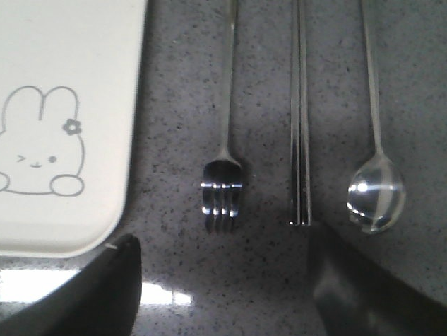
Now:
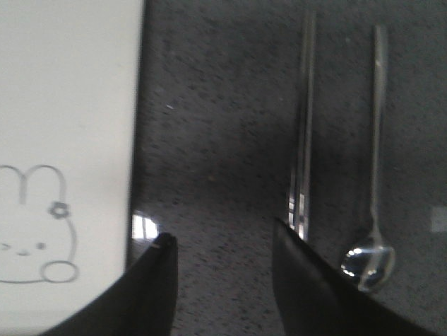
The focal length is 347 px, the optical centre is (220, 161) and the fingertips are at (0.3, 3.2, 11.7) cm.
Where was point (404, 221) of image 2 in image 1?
[412, 155]
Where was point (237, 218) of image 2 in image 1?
[238, 144]
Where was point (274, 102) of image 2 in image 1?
[270, 40]
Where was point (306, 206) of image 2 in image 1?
[305, 130]
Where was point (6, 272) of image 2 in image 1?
[18, 183]
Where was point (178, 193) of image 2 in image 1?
[181, 118]
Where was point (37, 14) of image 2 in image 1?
out of view
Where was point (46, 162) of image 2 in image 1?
[64, 83]
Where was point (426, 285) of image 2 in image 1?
[446, 226]
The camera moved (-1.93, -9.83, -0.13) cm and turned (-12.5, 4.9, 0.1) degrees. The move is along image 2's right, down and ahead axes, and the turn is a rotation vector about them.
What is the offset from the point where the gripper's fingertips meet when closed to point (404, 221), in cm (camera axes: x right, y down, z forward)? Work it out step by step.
Same point in image 1: (412, 155)
Lens distortion: small
Without the rotation = (412, 155) rotated by (12.5, -4.9, -0.1) degrees = (379, 79)
Disparity in y = 79 − 221 = -142 px
Pixels from centre = 79 − 161 = -82 px
Depth = (focal length × move down − pixels from centre × move ahead) ÷ disparity = (347 × (-9.83) − (-82) × (-0.13)) ÷ (-142) = (-3411.01 − 10.66) ÷ (-142) = -3421.67 ÷ (-142) = 24.1 cm
Right of the camera ≈ 12.6 cm
Down from the camera ≈ 4.1 cm
From the fingertips = (right, down, depth) − fingertips = (12.6, 4.1, 24.1) − (0.3, 3.2, 11.7) = (12.3, 0.9, 12.4) cm
Would closing now pinch that exact spot? no
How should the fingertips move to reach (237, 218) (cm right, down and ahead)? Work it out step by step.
Same point in image 1: (238, 144)
Lens distortion: small
Without the rotation = (238, 144) rotated by (12.5, -4.9, -0.1) degrees = (208, 66)
Disparity in y = 66 − 218 = -152 px
Pixels from centre = 66 − 161 = -95 px
Depth = (focal length × move down − pixels from centre × move ahead) ÷ disparity = (347 × (-9.83) − (-95) × (-0.13)) ÷ (-152) = (-3411.01 − 12.35) ÷ (-152) = -3423.36 ÷ (-152) = 22.5 cm
Right of the camera = (x − centre x) × depth ÷ focal length = (237 − 220) × 22.5 ÷ 347 = 1.1 cm
Down from the camera = (y − centre y) × depth ÷ focal length = (218 − 161) × 22.5 ÷ 347 = 3.7 cm
From the fingertips = (right, down, depth) − fingertips = (1.1, 3.7, 22.5) − (0.3, 3.2, 11.7) = (0.8, 0.5, 10.8) cm
Would closing now pinch that exact spot? no
